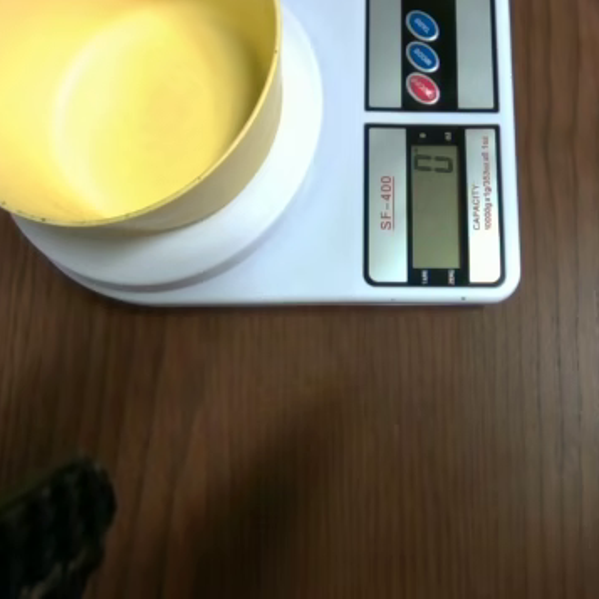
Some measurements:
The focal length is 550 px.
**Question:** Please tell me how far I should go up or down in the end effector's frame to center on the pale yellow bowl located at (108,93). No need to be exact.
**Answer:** up 5 centimeters

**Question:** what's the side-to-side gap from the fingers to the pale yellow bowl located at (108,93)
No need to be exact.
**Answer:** left 10 centimeters

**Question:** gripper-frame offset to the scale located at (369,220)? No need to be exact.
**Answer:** right 0 centimeters, then up 0 centimeters, then forward 14 centimeters

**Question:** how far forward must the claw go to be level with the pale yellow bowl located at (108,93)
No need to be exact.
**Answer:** roughly 16 centimeters

